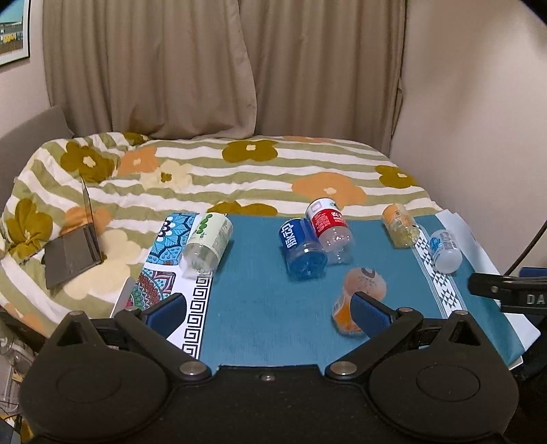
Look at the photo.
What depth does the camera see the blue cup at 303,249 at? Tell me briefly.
Depth: 0.380m.
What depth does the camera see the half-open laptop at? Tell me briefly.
Depth: 0.655m.
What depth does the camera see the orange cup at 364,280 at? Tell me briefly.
Depth: 0.298m.
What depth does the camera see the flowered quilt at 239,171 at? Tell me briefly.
Depth: 1.049m.
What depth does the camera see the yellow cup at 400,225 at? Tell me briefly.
Depth: 0.448m.
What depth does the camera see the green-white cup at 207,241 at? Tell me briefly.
Depth: 0.384m.
